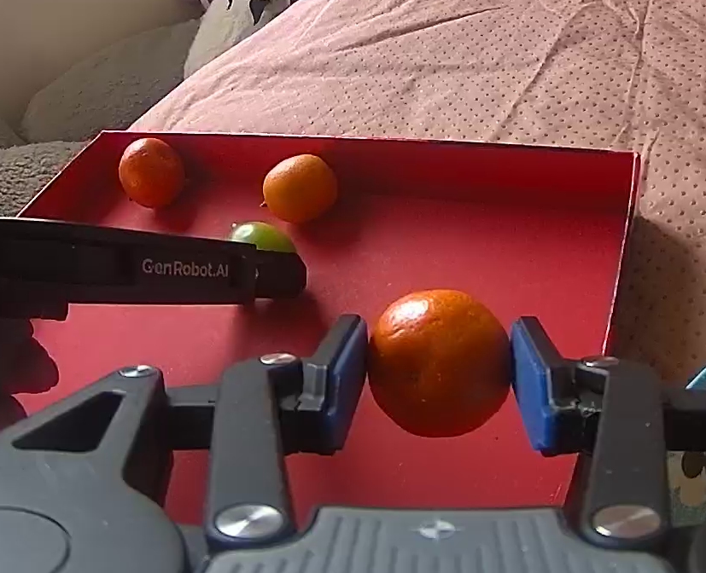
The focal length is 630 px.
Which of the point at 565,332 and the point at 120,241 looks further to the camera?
the point at 565,332

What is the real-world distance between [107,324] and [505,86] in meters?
0.257

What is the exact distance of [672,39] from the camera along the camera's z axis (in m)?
0.323

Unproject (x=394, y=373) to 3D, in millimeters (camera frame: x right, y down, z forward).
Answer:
(9, 18, 135)

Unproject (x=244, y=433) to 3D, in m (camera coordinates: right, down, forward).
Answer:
(-0.014, 0.019, 0.080)

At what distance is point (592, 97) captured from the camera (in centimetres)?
31.3

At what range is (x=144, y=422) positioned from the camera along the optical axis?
8.2 centimetres

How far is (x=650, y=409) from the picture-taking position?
3.14 inches

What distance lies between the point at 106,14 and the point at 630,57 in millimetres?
1207

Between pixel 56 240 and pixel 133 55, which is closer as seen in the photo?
pixel 56 240

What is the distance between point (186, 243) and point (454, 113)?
0.219 m

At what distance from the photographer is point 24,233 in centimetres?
14.7

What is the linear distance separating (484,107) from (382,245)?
0.112 metres

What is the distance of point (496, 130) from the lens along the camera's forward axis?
0.325 metres

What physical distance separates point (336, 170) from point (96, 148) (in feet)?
0.592

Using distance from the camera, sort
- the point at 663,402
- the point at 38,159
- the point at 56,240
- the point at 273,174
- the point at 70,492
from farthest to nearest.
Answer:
the point at 38,159
the point at 273,174
the point at 56,240
the point at 663,402
the point at 70,492

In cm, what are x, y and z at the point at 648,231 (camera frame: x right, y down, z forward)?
(12.3, -2.1, 24.7)

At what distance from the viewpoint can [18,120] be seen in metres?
1.091

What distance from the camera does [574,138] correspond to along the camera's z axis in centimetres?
29.9

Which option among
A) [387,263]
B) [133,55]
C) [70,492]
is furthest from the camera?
[133,55]

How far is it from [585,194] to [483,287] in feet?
0.200

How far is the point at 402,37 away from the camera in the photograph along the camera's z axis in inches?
16.34
